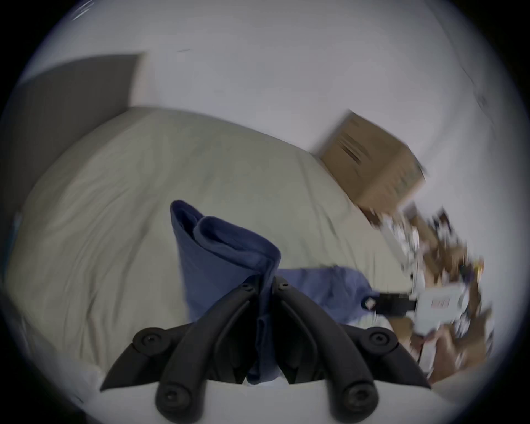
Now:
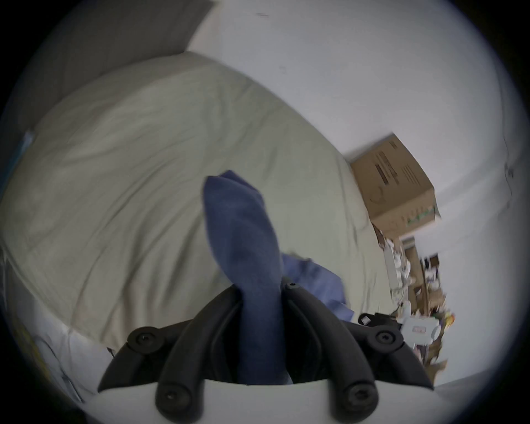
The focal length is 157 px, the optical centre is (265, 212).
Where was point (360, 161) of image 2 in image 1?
[329, 150]
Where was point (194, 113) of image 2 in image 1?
[131, 164]
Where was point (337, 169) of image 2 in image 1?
[299, 166]
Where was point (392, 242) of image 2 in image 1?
[390, 217]
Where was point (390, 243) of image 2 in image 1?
[387, 218]
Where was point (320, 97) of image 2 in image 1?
[262, 103]
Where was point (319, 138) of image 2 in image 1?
[274, 143]
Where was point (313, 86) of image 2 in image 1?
[251, 96]
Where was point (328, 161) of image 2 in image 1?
[287, 161]
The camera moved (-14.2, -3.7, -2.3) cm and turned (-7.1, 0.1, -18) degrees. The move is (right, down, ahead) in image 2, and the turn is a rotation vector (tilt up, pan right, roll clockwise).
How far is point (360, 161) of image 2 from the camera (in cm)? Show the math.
Same point in image 1: (329, 150)
Lens distortion: too large to triangulate
Depth by eye ≈ 110.2 cm
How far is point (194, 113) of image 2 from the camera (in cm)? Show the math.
Same point in image 1: (131, 164)
Lens distortion: too large to triangulate
Depth by eye ≈ 33.3 cm
